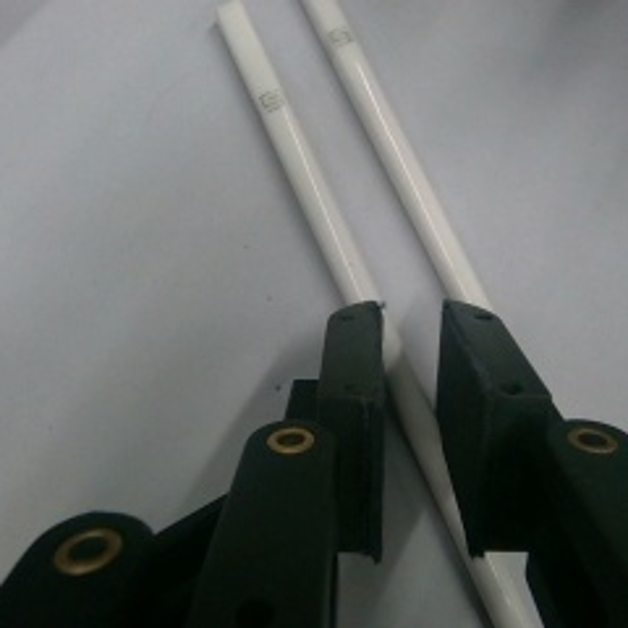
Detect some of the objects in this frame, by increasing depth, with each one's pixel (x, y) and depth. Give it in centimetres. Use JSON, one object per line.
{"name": "white chopstick", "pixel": [495, 584], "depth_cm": 9.9}
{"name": "white chopstick", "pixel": [349, 61], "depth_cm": 13.8}

